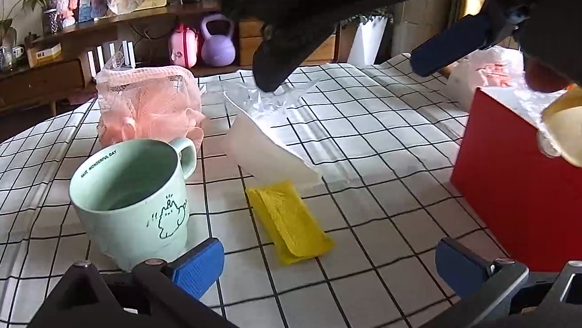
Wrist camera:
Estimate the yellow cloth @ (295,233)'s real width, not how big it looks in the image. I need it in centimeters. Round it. Something like 4 centimeters.
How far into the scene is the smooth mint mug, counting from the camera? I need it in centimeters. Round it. 23 centimeters, roughly.
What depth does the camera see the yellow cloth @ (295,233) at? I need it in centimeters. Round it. About 24 centimeters from the camera.
